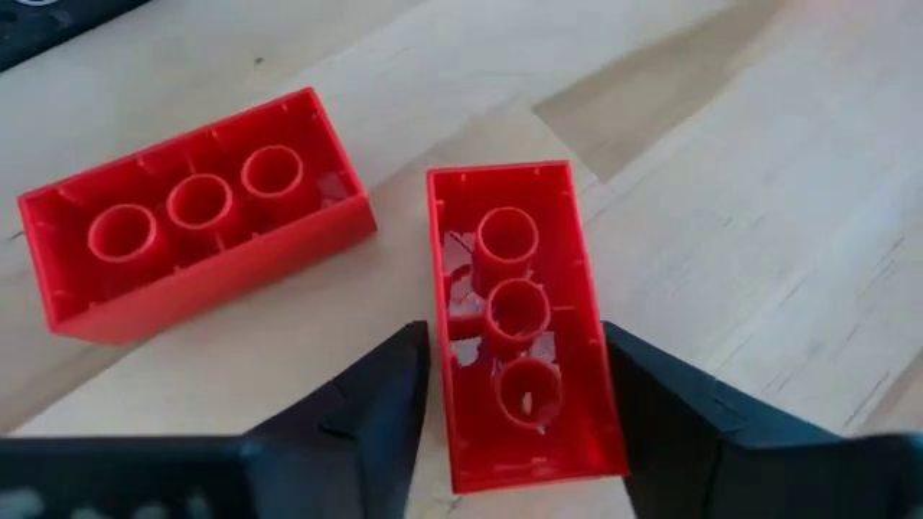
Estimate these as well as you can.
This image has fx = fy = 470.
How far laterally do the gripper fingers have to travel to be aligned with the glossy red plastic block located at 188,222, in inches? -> 2.8 inches to the left to line up with the glossy red plastic block located at 188,222.
